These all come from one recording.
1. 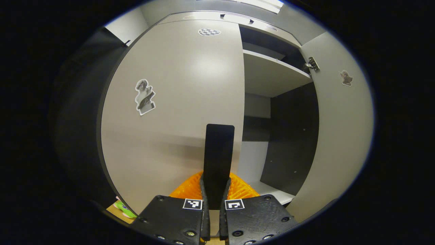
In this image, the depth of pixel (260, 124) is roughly 43.8 cm.
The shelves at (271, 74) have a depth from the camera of 23.4 cm.
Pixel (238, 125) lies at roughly 13.9 cm from the camera.
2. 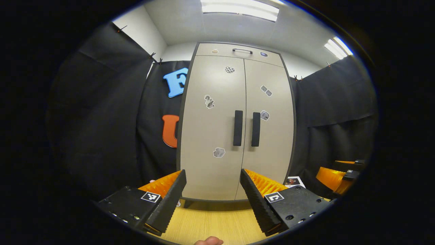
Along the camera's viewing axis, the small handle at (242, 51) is 42.3 cm out.
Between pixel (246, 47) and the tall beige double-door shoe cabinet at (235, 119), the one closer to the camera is the tall beige double-door shoe cabinet at (235, 119).
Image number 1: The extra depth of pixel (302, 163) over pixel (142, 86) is 9.5 cm.
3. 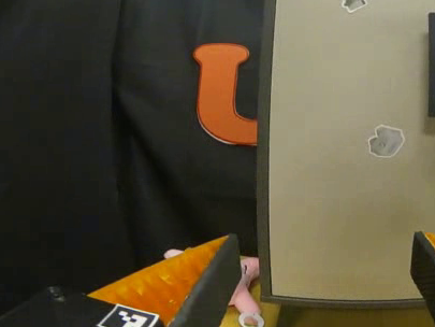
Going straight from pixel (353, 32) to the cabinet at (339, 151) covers 16.3 cm.
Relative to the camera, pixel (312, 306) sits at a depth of 47.9 cm.
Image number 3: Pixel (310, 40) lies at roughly 36.7 cm from the camera.
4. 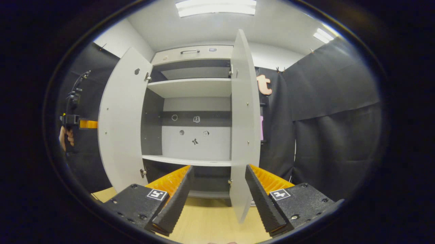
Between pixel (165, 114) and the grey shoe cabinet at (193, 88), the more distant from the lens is pixel (165, 114).
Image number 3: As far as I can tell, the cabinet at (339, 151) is 39.3 cm from the camera.
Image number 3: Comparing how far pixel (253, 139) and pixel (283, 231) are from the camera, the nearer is pixel (283, 231).
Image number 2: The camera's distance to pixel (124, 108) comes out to 52.8 cm.
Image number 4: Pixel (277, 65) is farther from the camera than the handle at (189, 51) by 60.0 cm.
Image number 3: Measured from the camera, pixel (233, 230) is 95.4 cm away.
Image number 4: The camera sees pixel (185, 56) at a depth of 48.3 cm.
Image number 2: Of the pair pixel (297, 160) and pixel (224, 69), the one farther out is pixel (297, 160).
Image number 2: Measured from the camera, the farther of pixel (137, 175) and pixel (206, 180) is pixel (137, 175).
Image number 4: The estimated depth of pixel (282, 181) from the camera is 8.5 cm.
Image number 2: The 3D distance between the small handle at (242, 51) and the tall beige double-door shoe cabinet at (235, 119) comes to 41.5 cm.
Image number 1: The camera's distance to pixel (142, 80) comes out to 12.0 cm.
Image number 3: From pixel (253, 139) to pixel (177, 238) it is 41.0 cm.
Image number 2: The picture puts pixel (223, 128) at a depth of 38.6 cm.
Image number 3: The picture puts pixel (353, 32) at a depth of 34.7 cm.
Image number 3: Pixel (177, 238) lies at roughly 99.8 cm from the camera.
